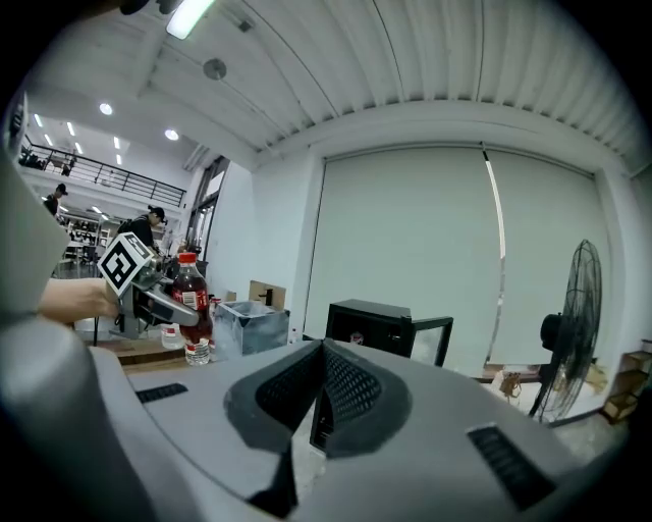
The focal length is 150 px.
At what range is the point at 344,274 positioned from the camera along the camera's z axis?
135.9 centimetres

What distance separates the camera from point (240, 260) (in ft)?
5.873

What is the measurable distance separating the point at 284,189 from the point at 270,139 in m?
0.840

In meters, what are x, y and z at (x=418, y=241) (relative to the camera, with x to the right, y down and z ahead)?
(0.715, -0.164, 1.092)

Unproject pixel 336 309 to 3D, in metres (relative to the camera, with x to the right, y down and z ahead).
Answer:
(0.046, 0.220, 0.694)

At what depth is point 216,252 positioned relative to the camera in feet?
7.130

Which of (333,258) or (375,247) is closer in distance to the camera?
(375,247)

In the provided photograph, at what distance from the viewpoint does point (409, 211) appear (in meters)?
1.140

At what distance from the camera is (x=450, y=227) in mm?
976

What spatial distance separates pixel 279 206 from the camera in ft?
5.131

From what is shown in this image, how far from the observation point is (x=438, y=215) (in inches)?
40.36

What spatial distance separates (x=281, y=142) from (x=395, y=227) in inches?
67.75

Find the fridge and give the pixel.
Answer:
(380, 325)

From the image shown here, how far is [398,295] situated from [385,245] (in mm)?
416

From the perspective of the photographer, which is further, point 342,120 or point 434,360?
point 342,120

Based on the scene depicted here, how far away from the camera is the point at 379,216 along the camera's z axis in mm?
1255

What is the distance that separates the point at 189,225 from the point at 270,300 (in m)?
4.892

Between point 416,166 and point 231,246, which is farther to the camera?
point 231,246
